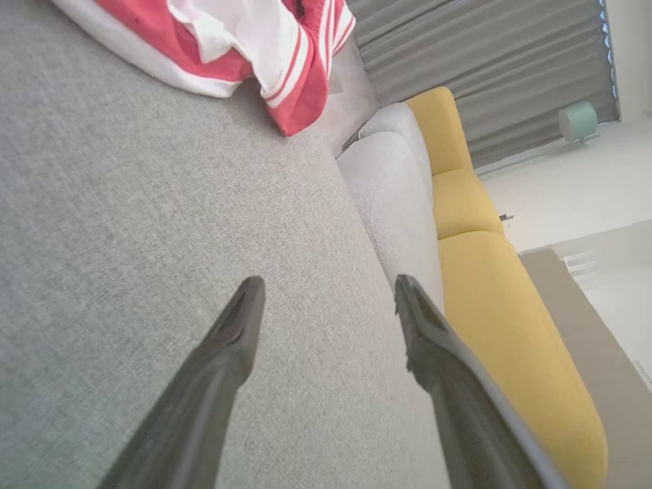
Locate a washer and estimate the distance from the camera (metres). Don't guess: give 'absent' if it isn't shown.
absent

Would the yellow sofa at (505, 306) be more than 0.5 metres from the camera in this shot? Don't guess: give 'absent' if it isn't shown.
yes

